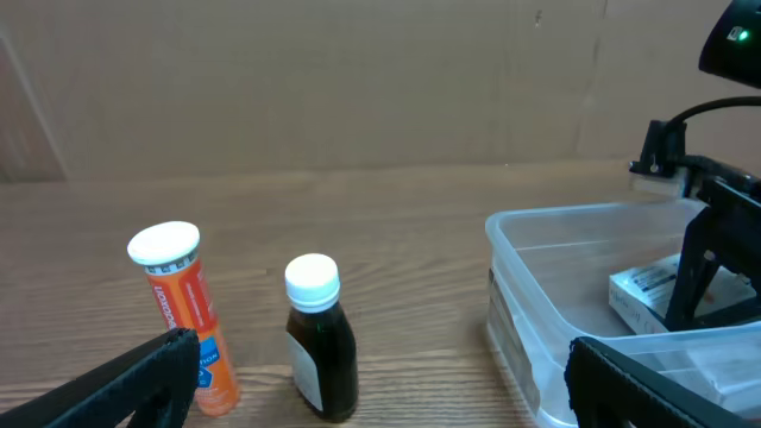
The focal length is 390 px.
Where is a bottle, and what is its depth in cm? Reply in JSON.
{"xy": [321, 337], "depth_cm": 22.0}
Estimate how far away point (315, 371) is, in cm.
22.9
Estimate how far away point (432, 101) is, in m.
0.579
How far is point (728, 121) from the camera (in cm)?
63.8
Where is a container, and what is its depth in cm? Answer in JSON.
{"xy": [162, 249], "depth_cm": 19.5}
